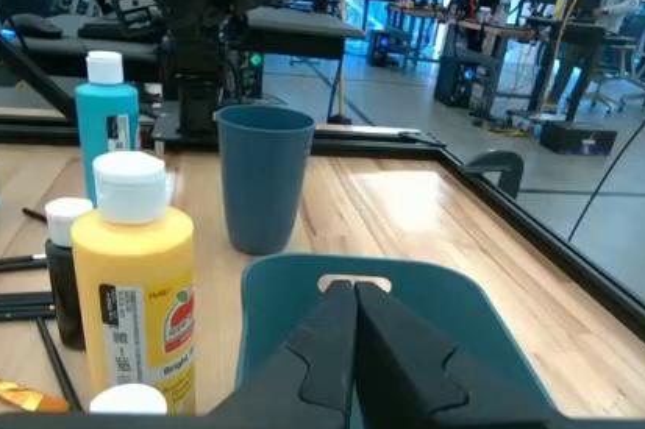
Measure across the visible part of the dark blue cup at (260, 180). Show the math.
Real size ~ 6.9 cm
Edges: (222, 180), (302, 180)
Apparent size = 302 - 222 = 80 px
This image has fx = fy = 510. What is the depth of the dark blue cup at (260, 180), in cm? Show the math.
Distance from the camera = focal length * real size / apparent size = 510 * 6.9 / 80 = 44.0 cm
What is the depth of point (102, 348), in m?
0.214
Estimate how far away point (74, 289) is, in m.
0.315
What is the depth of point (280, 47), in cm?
108.4
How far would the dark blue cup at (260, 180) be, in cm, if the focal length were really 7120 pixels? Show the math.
Distance from the camera = focal length * real size / apparent size = 7120 * 6.9 / 80 = 614.1 cm
